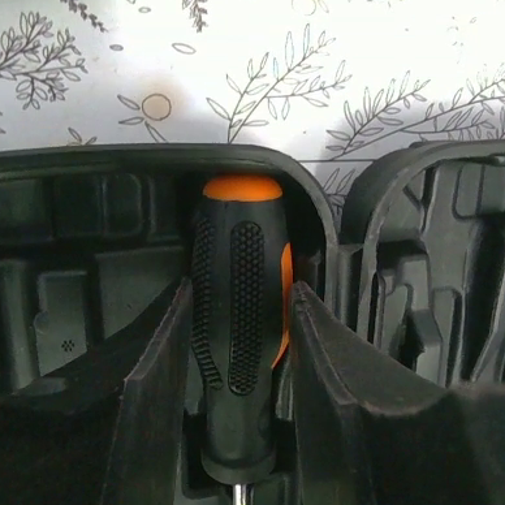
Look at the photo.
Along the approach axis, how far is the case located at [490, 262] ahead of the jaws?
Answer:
3.2 centimetres
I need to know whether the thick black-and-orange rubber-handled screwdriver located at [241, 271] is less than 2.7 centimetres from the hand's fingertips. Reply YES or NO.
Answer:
YES
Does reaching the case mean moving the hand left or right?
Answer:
right
